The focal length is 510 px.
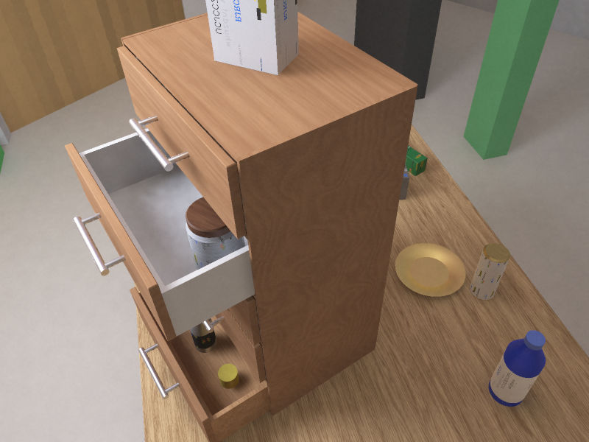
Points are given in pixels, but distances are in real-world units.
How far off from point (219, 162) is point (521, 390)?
2.304ft

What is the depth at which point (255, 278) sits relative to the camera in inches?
26.00

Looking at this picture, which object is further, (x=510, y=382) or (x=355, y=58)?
(x=510, y=382)

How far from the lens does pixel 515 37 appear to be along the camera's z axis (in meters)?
2.069

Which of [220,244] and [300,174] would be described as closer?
[300,174]

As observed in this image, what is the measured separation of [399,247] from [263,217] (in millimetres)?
701

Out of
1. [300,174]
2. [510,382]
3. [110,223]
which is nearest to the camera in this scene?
[300,174]

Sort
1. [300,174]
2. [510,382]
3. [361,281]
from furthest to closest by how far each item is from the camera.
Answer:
[510,382] > [361,281] > [300,174]

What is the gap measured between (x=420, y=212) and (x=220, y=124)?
85.1cm

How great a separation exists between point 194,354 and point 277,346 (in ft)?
0.984

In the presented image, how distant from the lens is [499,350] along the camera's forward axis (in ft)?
3.386

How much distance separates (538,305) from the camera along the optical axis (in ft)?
3.626

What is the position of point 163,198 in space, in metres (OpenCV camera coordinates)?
(-0.213, -0.037, 0.835)

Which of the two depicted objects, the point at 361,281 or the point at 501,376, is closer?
the point at 361,281

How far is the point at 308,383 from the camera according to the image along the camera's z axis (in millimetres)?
953

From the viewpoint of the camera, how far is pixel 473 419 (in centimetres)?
93.5

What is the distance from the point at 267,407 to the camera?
0.938 meters

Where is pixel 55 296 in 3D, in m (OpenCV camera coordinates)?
(-0.921, 0.291, 1.974)

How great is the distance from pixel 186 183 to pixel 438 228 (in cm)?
68.3

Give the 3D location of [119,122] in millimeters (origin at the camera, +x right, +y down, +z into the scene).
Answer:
(-953, -535, 2791)

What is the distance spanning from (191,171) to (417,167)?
873 millimetres

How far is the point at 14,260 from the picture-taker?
211.0 cm

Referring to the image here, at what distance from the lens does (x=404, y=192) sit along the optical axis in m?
1.330
